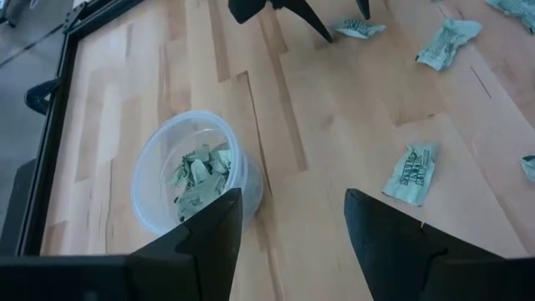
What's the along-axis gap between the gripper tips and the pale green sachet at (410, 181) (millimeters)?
106 millimeters
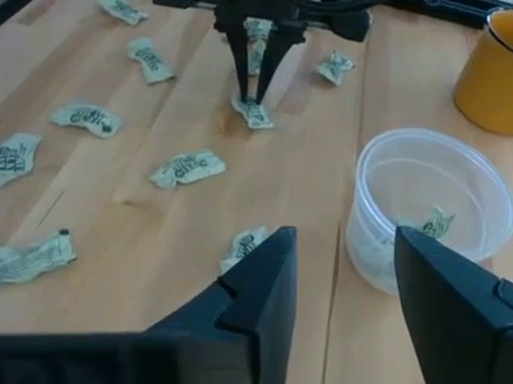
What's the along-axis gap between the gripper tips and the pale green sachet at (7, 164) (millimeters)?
197 millimeters
